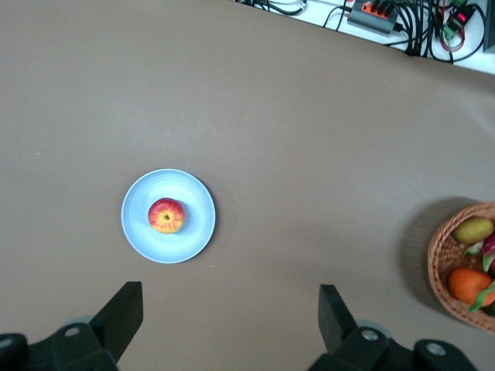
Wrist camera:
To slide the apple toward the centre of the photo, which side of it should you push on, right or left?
left
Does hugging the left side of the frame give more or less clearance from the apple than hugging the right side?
less
